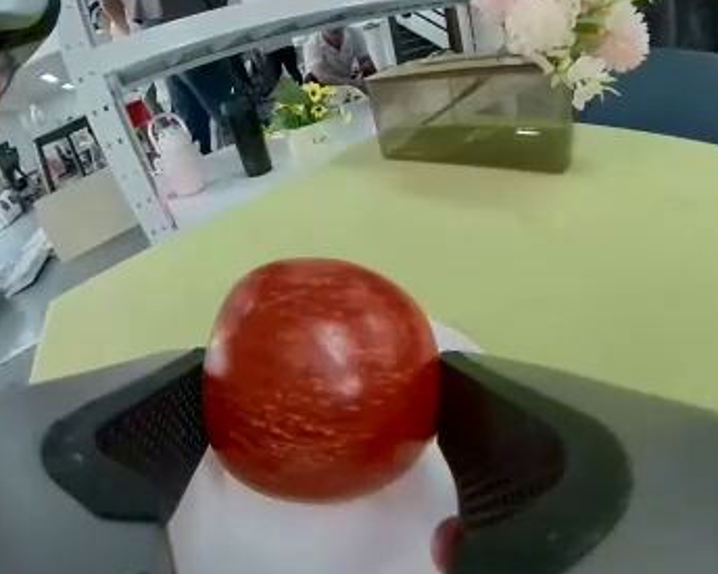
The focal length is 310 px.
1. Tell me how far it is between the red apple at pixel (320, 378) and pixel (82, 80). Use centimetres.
About 60.4 centimetres apart.
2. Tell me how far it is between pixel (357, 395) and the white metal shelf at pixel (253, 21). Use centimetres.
About 65.3 centimetres apart.
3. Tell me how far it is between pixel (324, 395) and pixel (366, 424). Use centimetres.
About 1.4 centimetres apart.
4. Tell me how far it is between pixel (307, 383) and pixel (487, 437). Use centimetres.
About 4.8 centimetres apart.
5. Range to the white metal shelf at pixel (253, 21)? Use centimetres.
43.1 centimetres or so.
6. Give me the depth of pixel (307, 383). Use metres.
It's about 0.078 metres away.
